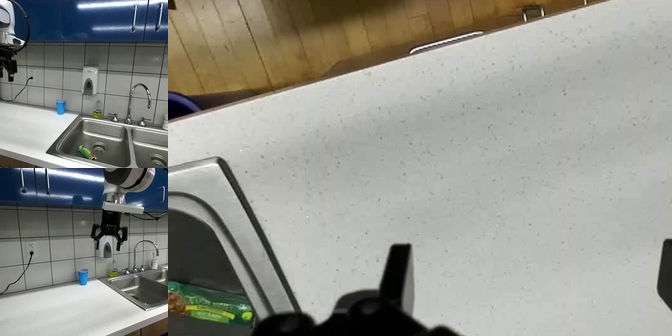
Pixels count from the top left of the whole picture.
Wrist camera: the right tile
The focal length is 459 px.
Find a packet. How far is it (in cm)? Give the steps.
Pixel: (209, 303)
Edges: (204, 320), (210, 289)
Size in the image = sqrt((210 - 204)**2 + (320 - 289)**2) = 32 px
Actual size ~ 4.5 cm
Depth = focal length * actual size / size in the image = 459 * 4.5 / 32 = 64.5 cm
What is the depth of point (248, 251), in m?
0.507
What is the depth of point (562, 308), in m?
0.594
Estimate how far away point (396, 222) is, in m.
0.518
